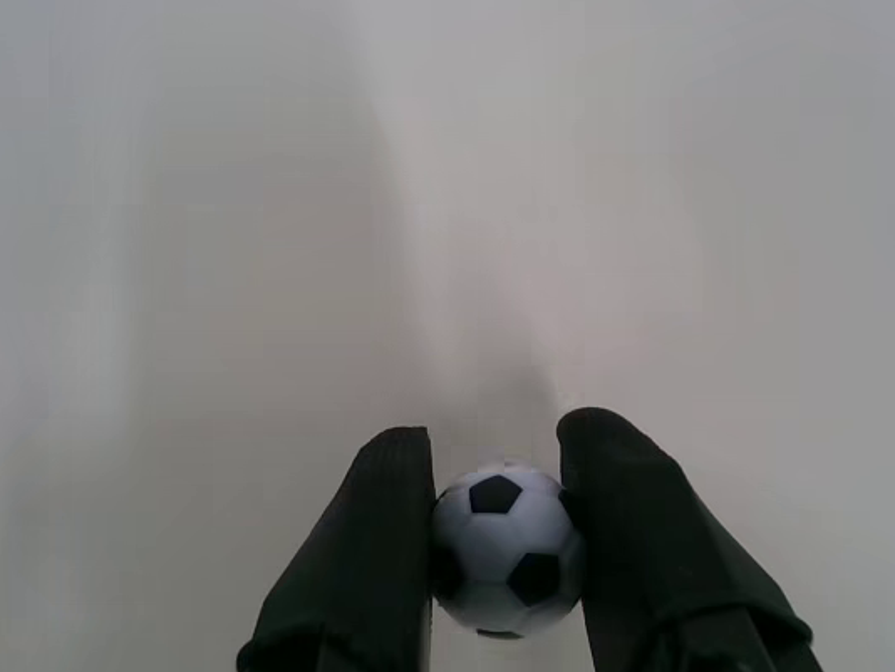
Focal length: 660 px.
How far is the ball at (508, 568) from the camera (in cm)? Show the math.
Real size ≈ 2.1 cm
Edge pixels: (508, 465), (508, 637)
Size in the image = 637 - 465 = 172 px
Distance = focal length * real size / size in the image = 660 * 2.1 / 172 = 8.1 cm
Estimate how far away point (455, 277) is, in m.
0.134
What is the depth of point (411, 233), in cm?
13.8
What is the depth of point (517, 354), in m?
0.128
